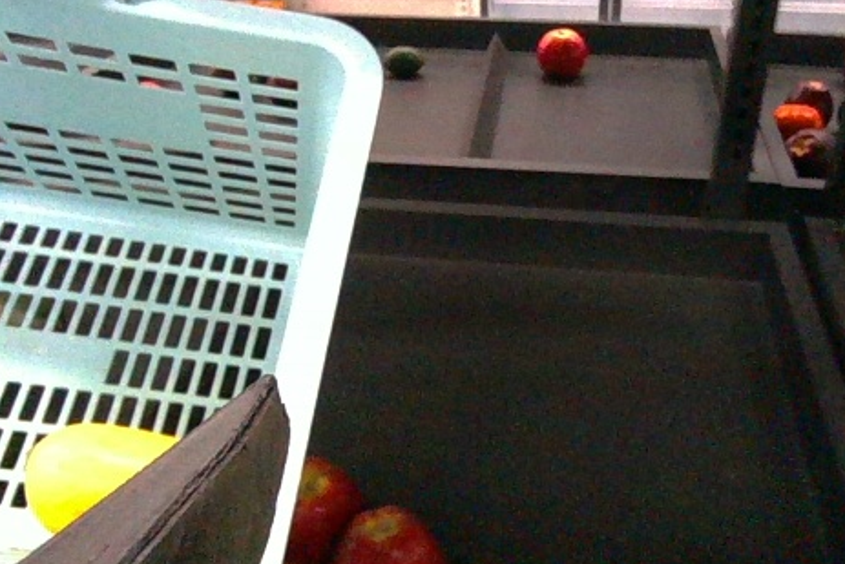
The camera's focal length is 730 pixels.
1. To center the gripper on the basket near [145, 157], go left or right?
(A) right
(B) left
B
2. Along the gripper's axis, how far is the basket ahead of the jaws?
(A) 4.5 in
(B) 12.4 in
(C) 2.7 in
(D) 7.5 in
B
